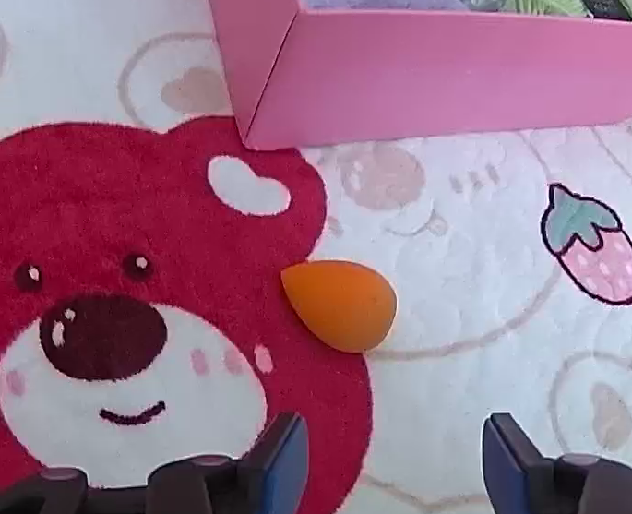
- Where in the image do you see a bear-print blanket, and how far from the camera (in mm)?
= <566, 383>, 342 millimetres
